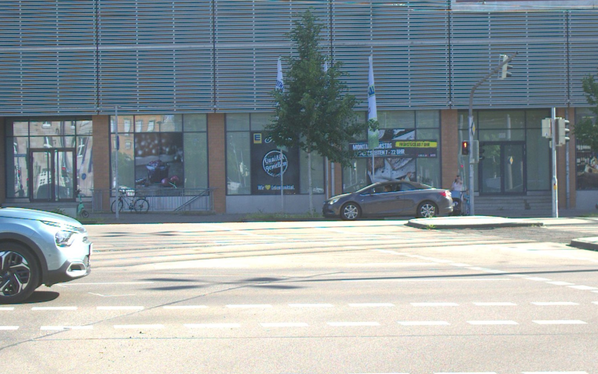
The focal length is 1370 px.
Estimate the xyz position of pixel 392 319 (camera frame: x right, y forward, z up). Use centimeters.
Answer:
(94, 1384, -134)

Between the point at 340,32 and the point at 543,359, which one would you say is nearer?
the point at 543,359

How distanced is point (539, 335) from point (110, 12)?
52072 mm

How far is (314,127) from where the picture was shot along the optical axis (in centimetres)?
5414

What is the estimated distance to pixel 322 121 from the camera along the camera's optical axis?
53.6m

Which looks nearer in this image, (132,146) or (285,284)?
(285,284)

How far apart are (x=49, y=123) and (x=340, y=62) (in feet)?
47.1

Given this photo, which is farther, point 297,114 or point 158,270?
point 297,114

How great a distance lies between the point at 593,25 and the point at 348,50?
11122mm

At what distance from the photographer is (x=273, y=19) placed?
2459 inches

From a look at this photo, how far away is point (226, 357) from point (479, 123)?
54.7 meters

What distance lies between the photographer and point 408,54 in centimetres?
6237

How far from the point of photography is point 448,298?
16.0 m

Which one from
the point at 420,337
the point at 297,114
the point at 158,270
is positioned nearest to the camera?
the point at 420,337

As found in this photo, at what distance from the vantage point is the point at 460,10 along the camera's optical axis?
6231 centimetres

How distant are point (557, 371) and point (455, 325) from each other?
9.32 feet

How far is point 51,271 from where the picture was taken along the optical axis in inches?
606

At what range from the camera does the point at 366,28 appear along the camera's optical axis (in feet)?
205

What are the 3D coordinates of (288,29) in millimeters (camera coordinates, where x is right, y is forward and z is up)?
(-481, 62476, 7141)

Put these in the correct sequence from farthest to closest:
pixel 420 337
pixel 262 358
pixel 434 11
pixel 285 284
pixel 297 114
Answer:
1. pixel 434 11
2. pixel 297 114
3. pixel 285 284
4. pixel 420 337
5. pixel 262 358

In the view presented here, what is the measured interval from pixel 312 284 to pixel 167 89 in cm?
4558

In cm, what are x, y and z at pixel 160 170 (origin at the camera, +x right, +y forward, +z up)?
(-642, 6330, 74)

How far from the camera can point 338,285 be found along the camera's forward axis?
57.8ft
